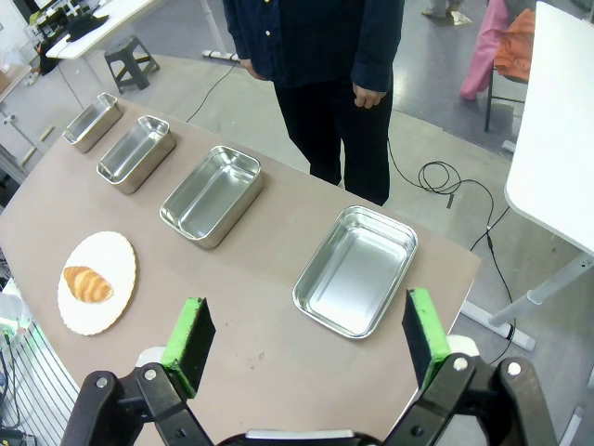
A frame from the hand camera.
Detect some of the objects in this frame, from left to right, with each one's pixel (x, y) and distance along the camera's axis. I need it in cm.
- shallow metal tray: [84, 132], 76.3 cm
- croissant: [84, 283], 55.6 cm
- white round plate: [109, 254], 60.8 cm
- shallow metal tray: [126, 165], 72.6 cm
- gray plastic stool: [135, 72], 235.2 cm
- shallow metal tray: [207, 204], 62.9 cm
- white table: [222, 53], 246.2 cm
- shallow metal tray: [352, 279], 51.5 cm
- pink cloth: [494, 24], 136.4 cm
- orange cloth: [512, 58], 133.6 cm
- white table: [548, 184], 52.6 cm

